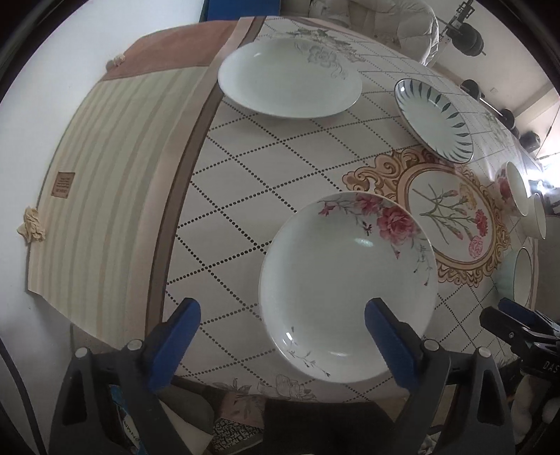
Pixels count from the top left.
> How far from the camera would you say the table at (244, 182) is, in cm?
25 centimetres
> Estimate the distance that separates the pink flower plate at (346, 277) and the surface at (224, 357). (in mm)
163 millimetres
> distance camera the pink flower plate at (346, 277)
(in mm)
226 millimetres
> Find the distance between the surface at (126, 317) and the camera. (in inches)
8 inches
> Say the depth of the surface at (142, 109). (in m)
0.28 metres
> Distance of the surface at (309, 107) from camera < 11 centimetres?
no
